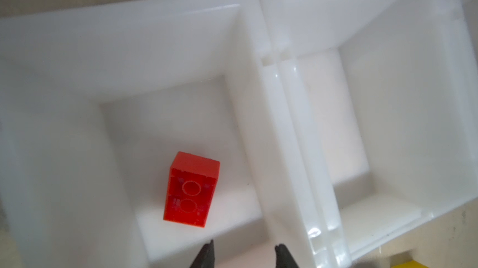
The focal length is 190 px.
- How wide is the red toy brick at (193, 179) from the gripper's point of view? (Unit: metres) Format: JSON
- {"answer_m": 0.032}
